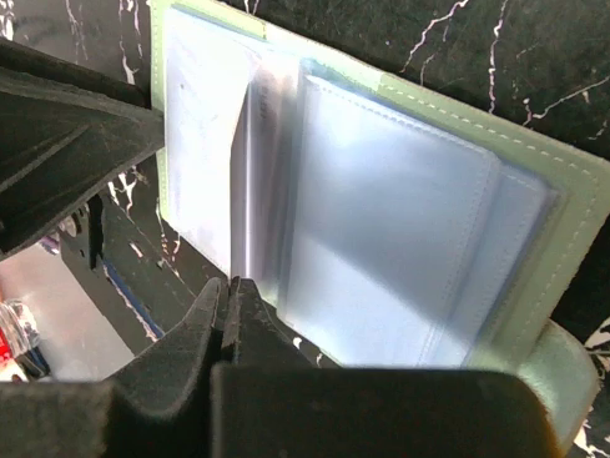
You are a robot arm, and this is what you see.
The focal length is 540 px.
Which object has the greater depth, pixel [321, 272] or pixel [569, 326]?
Pixel [321, 272] is farther.

Give the 3D distance separating pixel [589, 433] and pixel [321, 272]. Roughly is fine.
8 centimetres

does the camera sit more than 30 centimetres from pixel [409, 121]
Yes or no?
No.

Depth ordering question: pixel [408, 341] in front of pixel [589, 433] relative to the camera? Yes or no?
No.

Report the depth value at pixel [457, 210]. Roughly is fine.
About 13 centimetres from the camera.

